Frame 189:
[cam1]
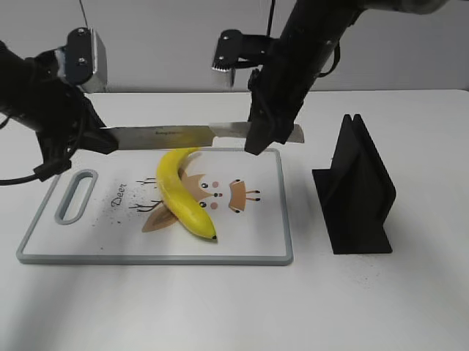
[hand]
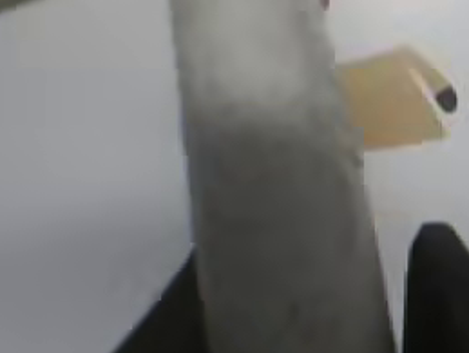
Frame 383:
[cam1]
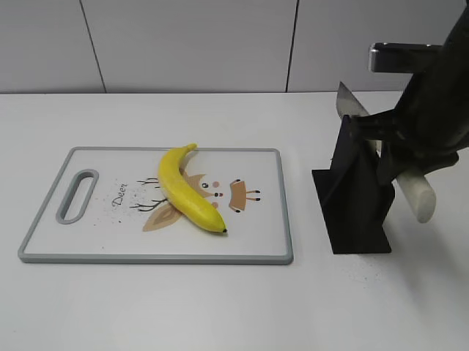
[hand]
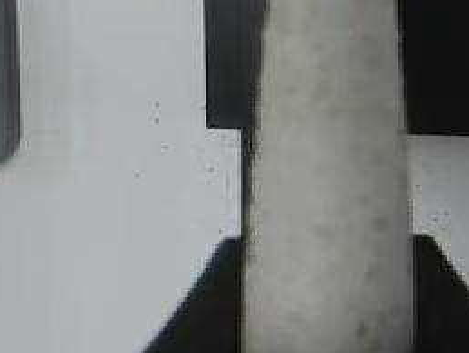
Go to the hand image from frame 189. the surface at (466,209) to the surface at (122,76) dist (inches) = 3.6
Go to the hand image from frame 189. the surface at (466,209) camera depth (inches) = 8.6
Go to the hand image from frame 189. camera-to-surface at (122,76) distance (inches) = 8.9
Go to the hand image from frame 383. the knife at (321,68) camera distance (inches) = 3.8
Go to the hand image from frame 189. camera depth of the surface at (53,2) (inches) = 8.8
